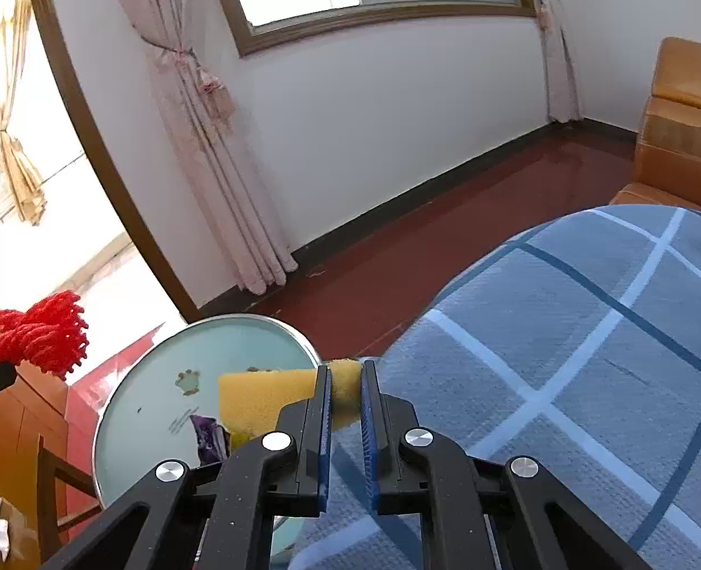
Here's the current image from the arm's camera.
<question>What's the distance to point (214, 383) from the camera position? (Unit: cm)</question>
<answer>About 34.2 cm</answer>
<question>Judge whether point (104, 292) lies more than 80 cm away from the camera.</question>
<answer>Yep</answer>
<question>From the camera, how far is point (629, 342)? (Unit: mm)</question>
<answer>About 174 mm</answer>
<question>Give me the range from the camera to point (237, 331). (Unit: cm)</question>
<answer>About 31.1 cm</answer>
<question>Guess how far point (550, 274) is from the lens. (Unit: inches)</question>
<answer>About 9.1 in</answer>
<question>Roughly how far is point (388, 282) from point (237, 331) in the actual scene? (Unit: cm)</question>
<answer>About 97.3 cm</answer>
